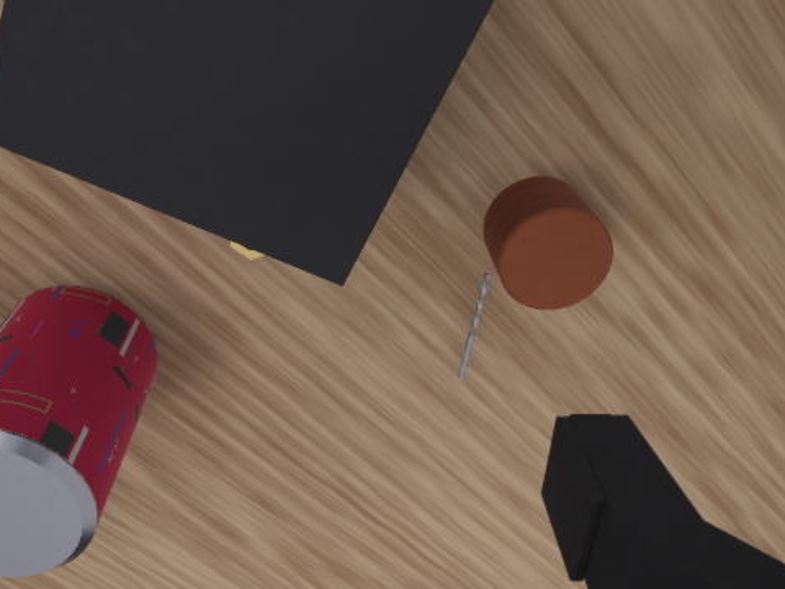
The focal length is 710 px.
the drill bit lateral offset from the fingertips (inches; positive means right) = 3
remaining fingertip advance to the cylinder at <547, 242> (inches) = 7
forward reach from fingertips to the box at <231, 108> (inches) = 5
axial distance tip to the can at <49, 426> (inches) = 5
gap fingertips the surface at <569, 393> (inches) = 12
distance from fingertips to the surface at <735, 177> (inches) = 12
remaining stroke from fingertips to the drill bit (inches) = 9
